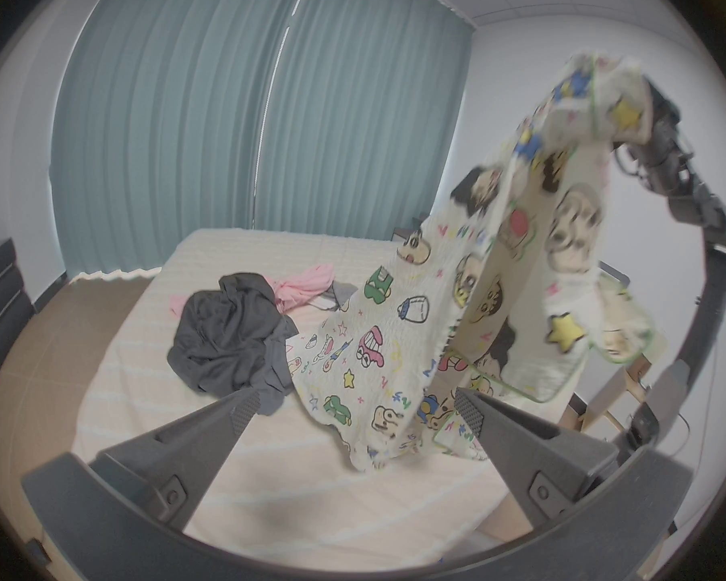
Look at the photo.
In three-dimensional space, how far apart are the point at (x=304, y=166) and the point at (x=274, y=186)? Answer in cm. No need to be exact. Around 25 cm, point to point.
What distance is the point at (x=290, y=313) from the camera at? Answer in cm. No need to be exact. 57 cm, roughly.
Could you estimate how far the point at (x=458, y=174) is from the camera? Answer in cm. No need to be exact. Around 168 cm.
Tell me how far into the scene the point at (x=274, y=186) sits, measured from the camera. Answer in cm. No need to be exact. Around 128 cm.
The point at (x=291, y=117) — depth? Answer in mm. I'd say 1083 mm.
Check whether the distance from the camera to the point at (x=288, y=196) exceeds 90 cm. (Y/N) Y
